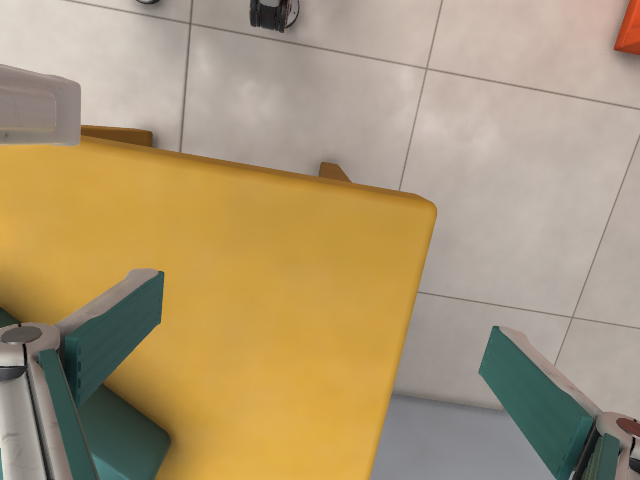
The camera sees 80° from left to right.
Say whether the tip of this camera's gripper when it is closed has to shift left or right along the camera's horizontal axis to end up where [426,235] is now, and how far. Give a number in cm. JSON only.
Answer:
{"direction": "right", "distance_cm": 6.8}

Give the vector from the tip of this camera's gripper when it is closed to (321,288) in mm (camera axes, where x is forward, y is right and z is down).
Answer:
(95, -2, -3)

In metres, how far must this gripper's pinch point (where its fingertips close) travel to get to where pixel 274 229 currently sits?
0.100

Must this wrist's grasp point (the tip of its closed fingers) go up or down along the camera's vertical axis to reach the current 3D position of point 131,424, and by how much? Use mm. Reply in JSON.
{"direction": "down", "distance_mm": 95}

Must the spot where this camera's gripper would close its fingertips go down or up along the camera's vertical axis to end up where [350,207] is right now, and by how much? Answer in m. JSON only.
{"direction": "up", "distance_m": 0.058}

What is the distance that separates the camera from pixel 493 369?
0.161m

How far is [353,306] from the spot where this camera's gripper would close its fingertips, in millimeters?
101

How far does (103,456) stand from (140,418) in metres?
0.040

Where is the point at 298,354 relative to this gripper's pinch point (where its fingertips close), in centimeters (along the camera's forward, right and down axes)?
(10.7, -1.9, 4.6)

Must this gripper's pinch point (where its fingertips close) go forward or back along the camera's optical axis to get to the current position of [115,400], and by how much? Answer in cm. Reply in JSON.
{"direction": "forward", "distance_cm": 10.7}

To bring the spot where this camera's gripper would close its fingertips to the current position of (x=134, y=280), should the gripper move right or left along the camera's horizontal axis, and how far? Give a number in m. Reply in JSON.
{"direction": "left", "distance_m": 0.074}

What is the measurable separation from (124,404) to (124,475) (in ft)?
0.167

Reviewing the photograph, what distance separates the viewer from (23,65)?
965mm

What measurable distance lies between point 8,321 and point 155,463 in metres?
0.140

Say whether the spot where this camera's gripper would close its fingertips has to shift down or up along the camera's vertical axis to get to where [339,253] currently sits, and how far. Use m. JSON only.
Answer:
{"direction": "up", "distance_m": 0.028}

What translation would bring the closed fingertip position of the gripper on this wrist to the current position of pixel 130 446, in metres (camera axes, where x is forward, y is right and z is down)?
(0.090, -0.132, 0.104)

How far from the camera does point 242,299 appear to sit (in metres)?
0.265

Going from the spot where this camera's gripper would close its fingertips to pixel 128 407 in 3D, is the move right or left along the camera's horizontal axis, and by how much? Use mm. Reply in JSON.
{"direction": "left", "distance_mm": 144}

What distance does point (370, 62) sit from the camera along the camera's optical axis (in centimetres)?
96.4

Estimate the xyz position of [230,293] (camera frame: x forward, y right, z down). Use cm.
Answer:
(26.4, -6.2, 3.7)
